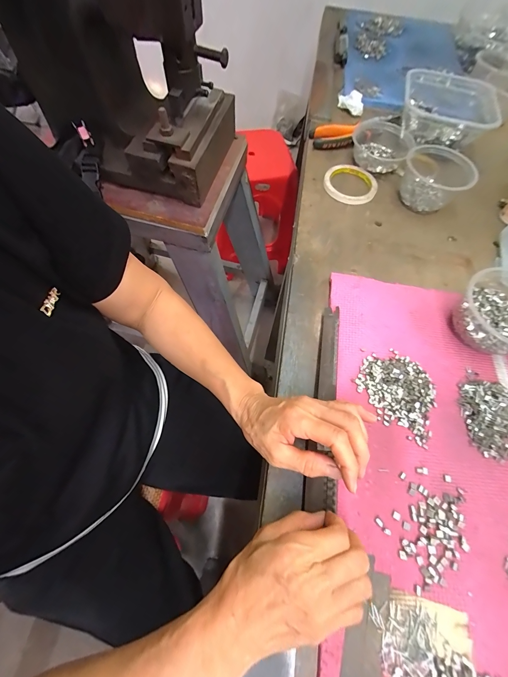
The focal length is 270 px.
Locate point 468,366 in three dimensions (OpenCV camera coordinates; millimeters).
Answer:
(281, 36, 348)

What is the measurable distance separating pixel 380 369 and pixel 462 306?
0.461 feet

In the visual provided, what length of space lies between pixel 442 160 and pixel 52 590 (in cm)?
96.6

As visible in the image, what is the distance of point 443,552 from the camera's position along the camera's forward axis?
0.260 m

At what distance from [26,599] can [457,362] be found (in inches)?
26.40

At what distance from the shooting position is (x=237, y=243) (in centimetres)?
86.5

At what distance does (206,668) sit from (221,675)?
0.011m

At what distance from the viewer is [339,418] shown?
0.800 feet

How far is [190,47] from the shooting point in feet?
1.281

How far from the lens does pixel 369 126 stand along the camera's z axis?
537 mm

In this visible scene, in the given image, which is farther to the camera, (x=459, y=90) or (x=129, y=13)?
(x=459, y=90)

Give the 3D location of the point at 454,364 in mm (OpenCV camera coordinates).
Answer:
(264, 34, 350)

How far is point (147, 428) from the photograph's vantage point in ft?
1.321

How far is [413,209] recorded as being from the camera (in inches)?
18.86

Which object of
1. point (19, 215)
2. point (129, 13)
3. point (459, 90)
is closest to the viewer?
point (19, 215)

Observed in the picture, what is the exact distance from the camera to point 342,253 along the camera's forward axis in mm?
434

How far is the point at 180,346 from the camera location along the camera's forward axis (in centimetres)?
33.4

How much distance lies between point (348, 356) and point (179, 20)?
49.0cm

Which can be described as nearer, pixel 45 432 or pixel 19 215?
pixel 19 215

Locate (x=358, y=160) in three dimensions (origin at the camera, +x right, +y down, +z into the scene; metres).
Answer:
(0.202, -0.343, 0.513)

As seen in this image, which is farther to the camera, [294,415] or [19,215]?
[294,415]

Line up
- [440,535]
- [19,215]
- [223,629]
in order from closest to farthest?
[19,215]
[223,629]
[440,535]

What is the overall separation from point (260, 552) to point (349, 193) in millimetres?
540
